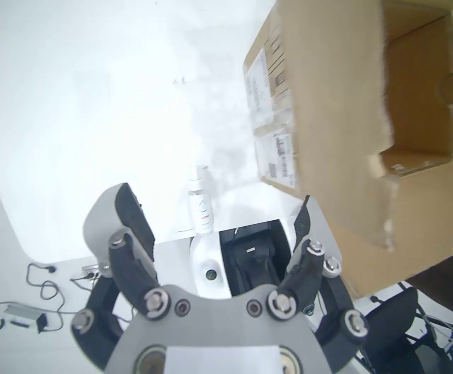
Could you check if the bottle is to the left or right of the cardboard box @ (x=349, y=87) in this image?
Left
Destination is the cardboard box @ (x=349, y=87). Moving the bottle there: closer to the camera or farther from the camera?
Closer
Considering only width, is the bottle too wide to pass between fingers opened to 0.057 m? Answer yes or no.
No
